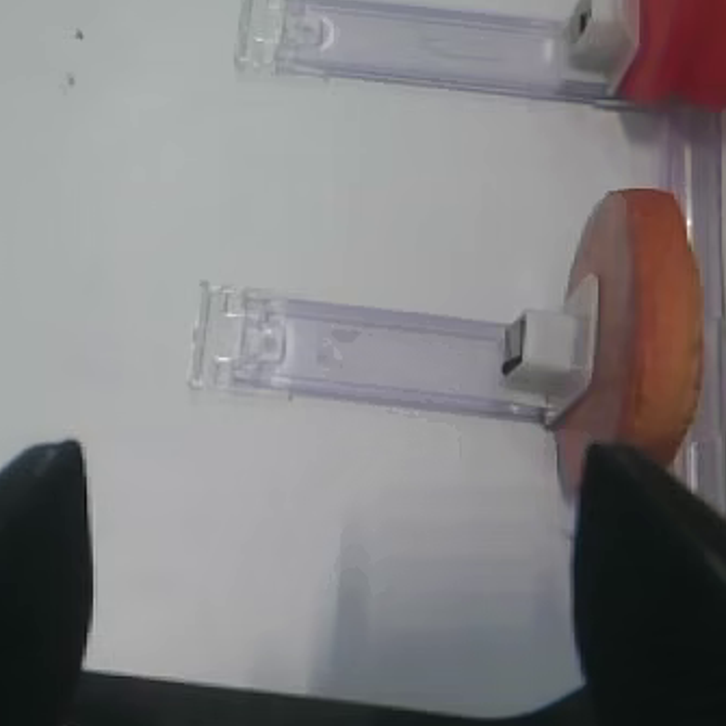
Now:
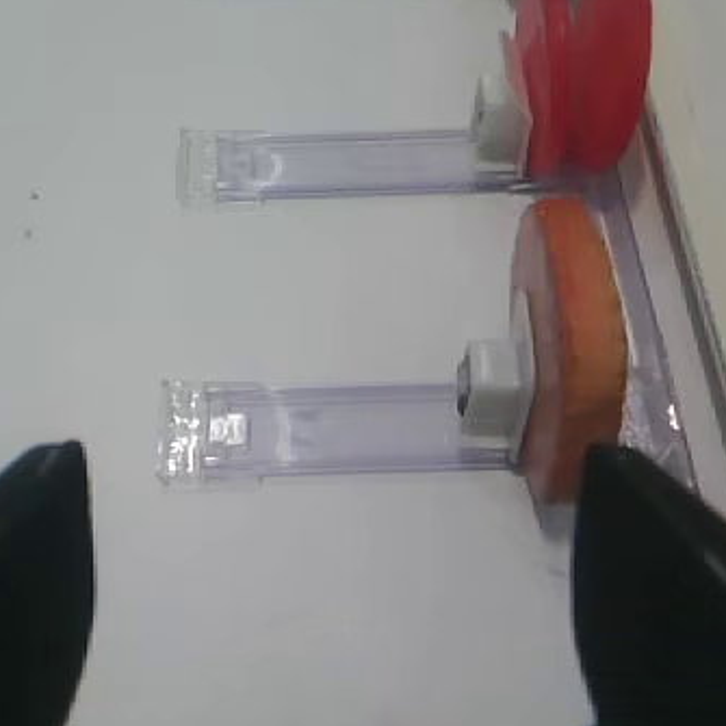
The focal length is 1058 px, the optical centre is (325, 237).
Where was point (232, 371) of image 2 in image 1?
[274, 275]
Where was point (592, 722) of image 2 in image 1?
[581, 684]
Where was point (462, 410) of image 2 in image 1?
[507, 371]
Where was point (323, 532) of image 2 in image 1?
[347, 462]
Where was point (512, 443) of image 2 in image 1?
[551, 406]
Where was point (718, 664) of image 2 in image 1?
on the gripper
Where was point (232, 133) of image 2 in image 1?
out of view
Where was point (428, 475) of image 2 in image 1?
[458, 418]
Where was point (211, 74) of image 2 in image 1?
out of view
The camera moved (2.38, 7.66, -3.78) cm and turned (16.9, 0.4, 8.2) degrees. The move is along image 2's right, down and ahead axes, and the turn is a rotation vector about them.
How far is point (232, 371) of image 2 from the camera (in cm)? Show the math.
Match in image 1: (274, 275)
Lens distortion: small
With the camera's turn undone = (274, 275) rotated by (-16.9, -0.4, -8.2) degrees = (293, 607)
Shift in y = 607 − 371 = 236 px
Pixels from centre = 607 − 237 = 370 px
Depth = (focal length × move down − pixels from centre × move ahead) / shift = (1058 × 7.66 − 370 × (-3.78)) / 236 = (8104.28 − (-1398.6)) / 236 = 9502.88 / 236 = 40.3 cm
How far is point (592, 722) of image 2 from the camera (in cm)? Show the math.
Match in image 1: (581, 684)
Lens distortion: small
With the camera's turn undone = (581, 684) rotated by (-16.9, -0.4, -8.2) degrees = (719, 1062)
Shift in y = 1062 − 722 = 340 px
Pixels from centre = 1062 − 237 = 825 px
Depth = (focal length × move down − pixels from centre × move ahead) / shift = (1058 × 7.66 − 825 × (-3.78)) / 340 = (8104.28 − (-3118.5)) / 340 = 11222.78 / 340 = 33.0 cm
